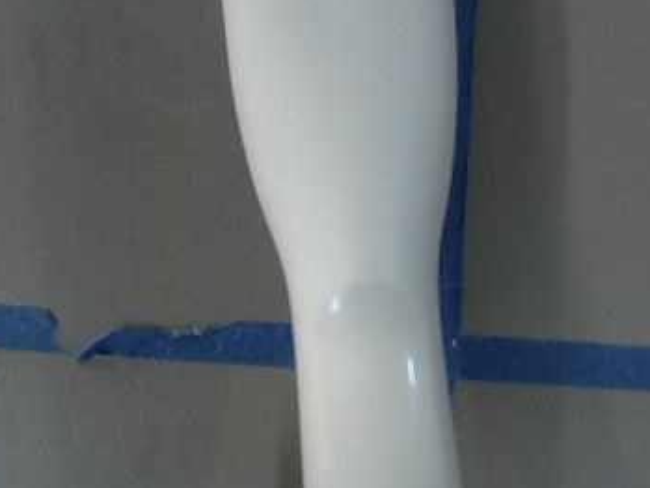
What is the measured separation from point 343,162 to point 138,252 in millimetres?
64

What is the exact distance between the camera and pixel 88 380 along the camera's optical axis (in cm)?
18.5

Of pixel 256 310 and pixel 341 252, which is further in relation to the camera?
pixel 256 310

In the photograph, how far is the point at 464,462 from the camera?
0.19 meters

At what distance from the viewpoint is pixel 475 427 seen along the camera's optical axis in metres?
0.19

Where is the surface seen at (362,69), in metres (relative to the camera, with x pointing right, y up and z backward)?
(0.006, 0.029, -0.145)

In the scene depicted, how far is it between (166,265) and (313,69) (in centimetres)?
6.3

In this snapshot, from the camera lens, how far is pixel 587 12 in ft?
0.64

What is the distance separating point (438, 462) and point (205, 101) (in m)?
0.10

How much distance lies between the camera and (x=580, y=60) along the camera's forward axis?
195mm

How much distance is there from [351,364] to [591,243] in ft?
0.25

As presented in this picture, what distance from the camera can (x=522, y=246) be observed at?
0.19 meters

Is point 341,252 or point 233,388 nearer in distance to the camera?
point 341,252

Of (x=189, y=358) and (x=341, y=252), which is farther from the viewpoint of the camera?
(x=189, y=358)

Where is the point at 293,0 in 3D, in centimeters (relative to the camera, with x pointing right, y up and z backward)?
(-0.5, 4.0, -14.6)

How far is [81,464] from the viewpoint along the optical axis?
0.601ft

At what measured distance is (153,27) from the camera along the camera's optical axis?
19.2 centimetres

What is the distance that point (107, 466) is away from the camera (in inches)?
7.22

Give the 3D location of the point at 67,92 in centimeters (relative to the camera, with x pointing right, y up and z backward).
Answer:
(-5.7, 3.3, -19.0)

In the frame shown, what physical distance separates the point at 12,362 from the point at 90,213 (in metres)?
0.04

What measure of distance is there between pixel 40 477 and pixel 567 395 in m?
0.12
